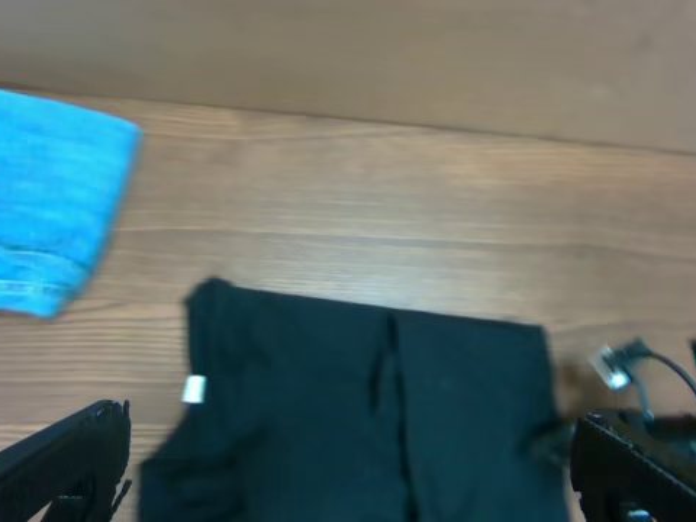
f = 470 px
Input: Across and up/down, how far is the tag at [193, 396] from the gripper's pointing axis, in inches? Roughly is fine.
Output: left by 6 and down by 10
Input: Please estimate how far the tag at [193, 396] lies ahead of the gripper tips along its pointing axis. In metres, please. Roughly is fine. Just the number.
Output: 0.30
